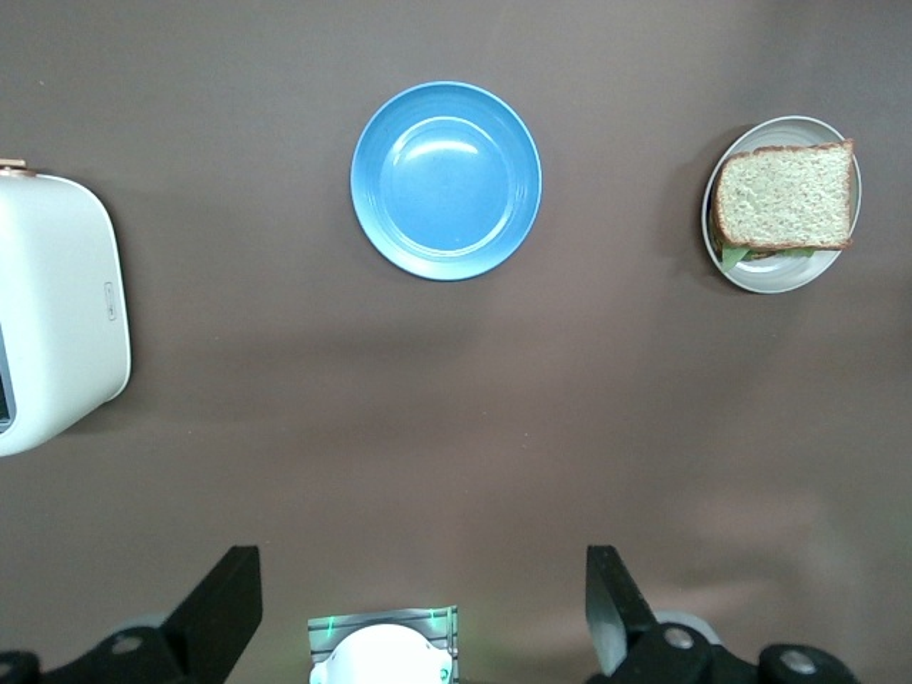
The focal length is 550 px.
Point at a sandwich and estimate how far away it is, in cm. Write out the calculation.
Location: (780, 198)
Edges: (779, 147), (789, 253)
Apparent size = √((789 - 779)² + (253 - 147)²) = 106 px
True size ≈ 11.5 cm
Distance from the camera = focal length × true size / apparent size = 550 × 11.5 / 106 = 59.7 cm
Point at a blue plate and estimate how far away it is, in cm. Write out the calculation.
Location: (445, 164)
Edges: (377, 112), (515, 249)
Apparent size = √((515 - 377)² + (249 - 112)²) = 194 px
True size ≈ 19.8 cm
Distance from the camera = focal length × true size / apparent size = 550 × 19.8 / 194 = 56.1 cm
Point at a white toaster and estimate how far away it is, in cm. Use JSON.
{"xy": [64, 335], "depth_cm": 46.3}
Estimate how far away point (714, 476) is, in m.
0.745
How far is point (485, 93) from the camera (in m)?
0.554
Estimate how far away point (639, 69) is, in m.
0.595
